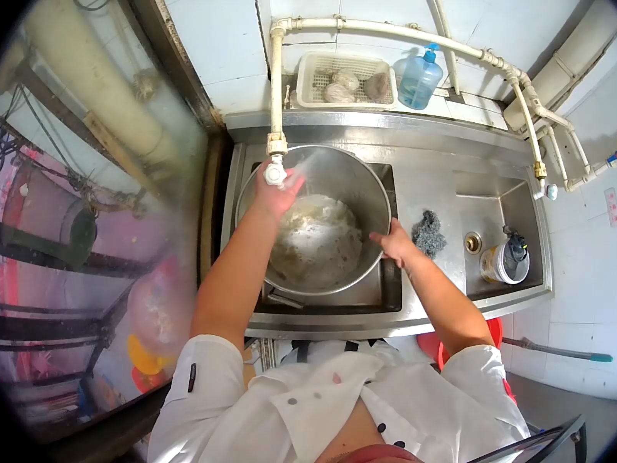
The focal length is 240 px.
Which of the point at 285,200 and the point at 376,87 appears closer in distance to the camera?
the point at 285,200

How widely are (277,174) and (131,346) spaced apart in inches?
58.60

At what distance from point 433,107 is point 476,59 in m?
0.30

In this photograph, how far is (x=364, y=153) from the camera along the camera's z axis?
0.80 meters

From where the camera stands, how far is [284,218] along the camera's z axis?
963mm

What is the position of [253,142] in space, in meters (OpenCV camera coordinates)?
(-0.207, -0.325, 0.810)

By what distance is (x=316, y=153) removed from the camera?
651 mm

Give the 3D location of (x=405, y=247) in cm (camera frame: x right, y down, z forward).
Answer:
(21.0, 3.7, 48.4)

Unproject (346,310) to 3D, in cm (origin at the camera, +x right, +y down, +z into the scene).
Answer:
(12.8, 27.5, 78.5)

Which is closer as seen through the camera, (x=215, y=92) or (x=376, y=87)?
(x=215, y=92)

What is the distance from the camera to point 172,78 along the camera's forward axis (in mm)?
455

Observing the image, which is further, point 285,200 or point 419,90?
point 419,90

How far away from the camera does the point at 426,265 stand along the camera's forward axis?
1.424ft

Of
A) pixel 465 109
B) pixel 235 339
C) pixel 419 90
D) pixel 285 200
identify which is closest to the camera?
pixel 235 339

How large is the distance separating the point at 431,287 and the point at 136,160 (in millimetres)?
786

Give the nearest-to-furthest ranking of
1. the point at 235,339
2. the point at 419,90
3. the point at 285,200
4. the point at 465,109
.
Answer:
the point at 235,339 < the point at 285,200 < the point at 419,90 < the point at 465,109

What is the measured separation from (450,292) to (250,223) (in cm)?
40.1

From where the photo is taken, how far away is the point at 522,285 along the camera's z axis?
33.75 inches

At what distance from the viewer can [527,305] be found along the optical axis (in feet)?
2.15

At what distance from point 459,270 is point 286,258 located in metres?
0.66

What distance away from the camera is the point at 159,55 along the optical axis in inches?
14.32

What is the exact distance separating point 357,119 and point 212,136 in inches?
20.02

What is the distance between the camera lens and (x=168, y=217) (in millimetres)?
717
